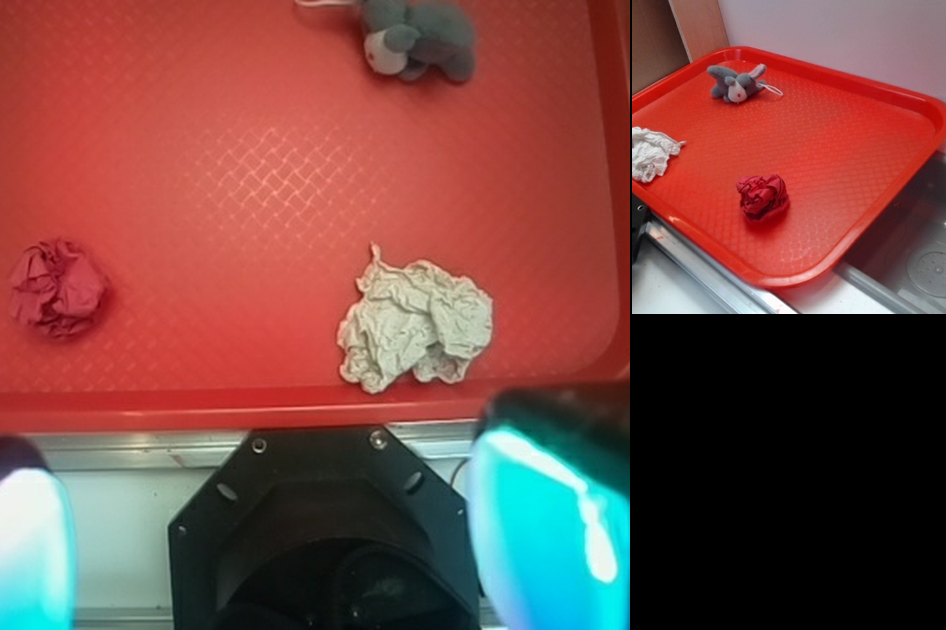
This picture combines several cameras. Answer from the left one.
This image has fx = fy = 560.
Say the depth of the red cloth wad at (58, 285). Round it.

The photo places the red cloth wad at (58, 285) at a depth of 0.30 meters.

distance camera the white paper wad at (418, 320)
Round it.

In camera coordinates, the white paper wad at (418, 320) has a depth of 0.30 meters.

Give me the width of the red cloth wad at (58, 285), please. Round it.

From the image, the width of the red cloth wad at (58, 285) is estimated at 0.05 meters.

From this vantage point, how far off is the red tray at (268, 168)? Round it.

The z-distance from the camera to the red tray at (268, 168) is 0.32 meters.

